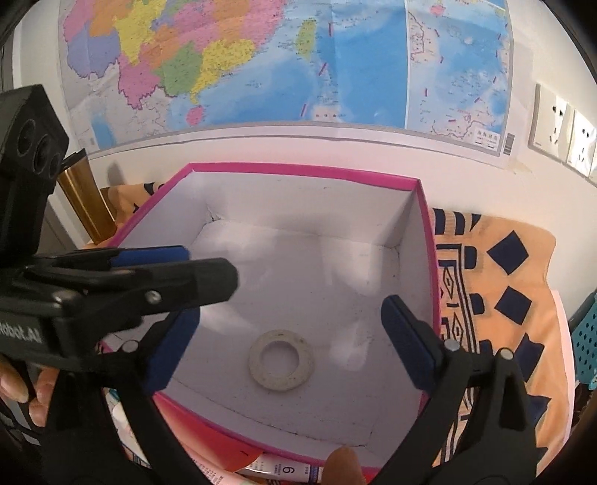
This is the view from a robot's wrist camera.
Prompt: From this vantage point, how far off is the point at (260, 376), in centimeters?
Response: around 18.1 centimeters

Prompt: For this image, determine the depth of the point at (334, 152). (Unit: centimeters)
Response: around 26.0 centimeters

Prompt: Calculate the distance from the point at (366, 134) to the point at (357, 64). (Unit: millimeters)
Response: around 82 millimeters

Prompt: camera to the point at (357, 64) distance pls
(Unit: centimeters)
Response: around 18.2 centimeters

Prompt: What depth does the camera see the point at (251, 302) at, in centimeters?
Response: around 24.6 centimeters

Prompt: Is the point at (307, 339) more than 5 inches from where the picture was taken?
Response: yep

